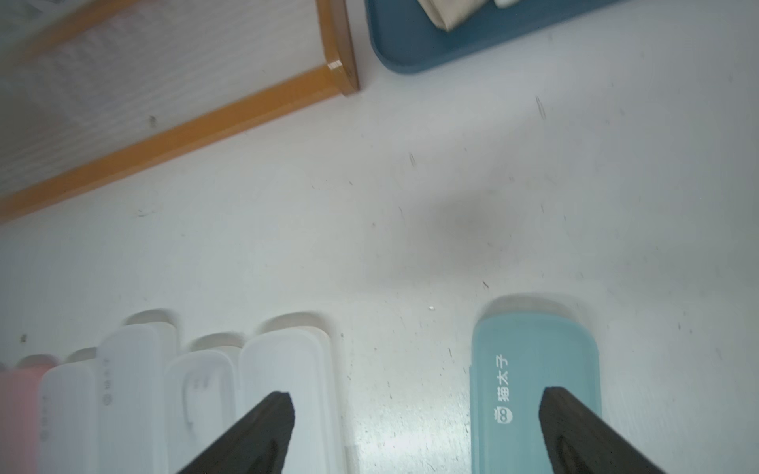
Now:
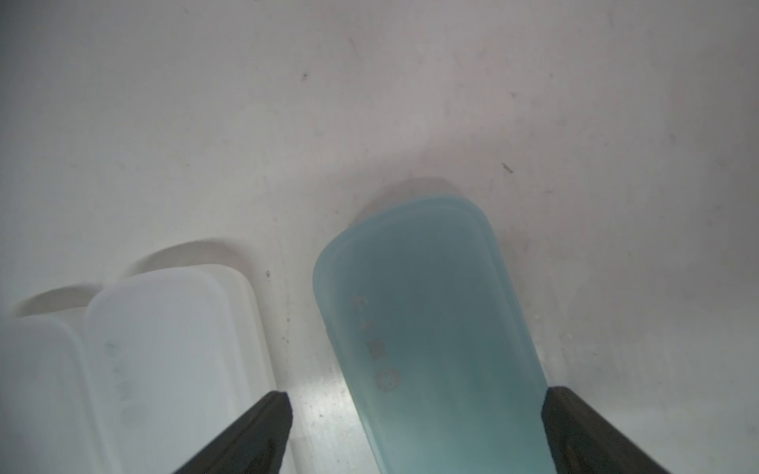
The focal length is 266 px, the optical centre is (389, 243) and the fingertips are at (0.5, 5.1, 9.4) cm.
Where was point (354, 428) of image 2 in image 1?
[387, 442]
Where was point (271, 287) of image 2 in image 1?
[343, 343]
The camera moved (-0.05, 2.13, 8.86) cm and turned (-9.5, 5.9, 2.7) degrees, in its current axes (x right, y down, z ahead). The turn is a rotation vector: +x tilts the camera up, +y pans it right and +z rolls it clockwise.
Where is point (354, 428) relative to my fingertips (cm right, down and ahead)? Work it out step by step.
In image 1: (387, 442)
Lens distortion: small, but non-square pixels can throw off triangulation
Estimated depth ≈ 12.5 cm
Right of the camera ≈ -1.7 cm
Down from the camera ≈ 8.1 cm
Offset = (right, down, depth) - fingertips = (-1.7, 8.1, 12.5) - (0.5, 5.1, 9.4) = (-2.2, 3.0, 3.1) cm
Between the fingers? no
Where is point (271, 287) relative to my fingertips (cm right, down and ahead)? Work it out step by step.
In image 1: (343, 343)
Lens distortion: small
Corrected for the turn = (343, 343) rotated by (9.5, -5.9, -2.7) degrees = (321, 299)
Shift in x = 321 - 271 = 50 px
Pixels from centre = 321 - 389 = -68 px
Depth = (focal length · move right - pixels from centre · move ahead) / shift = (266 · (-0.05) - (-68) · 8.86) / 50 = (-13.3 - (-602.48)) / 50 = 589.18 / 50 = 11.8 cm
Right of the camera ≈ -5.3 cm
Down from the camera ≈ 1.8 cm
Offset = (right, down, depth) - fingertips = (-5.3, 1.8, 11.8) - (0.5, 5.1, 9.4) = (-5.8, -3.3, 2.4) cm
Between the fingers? no
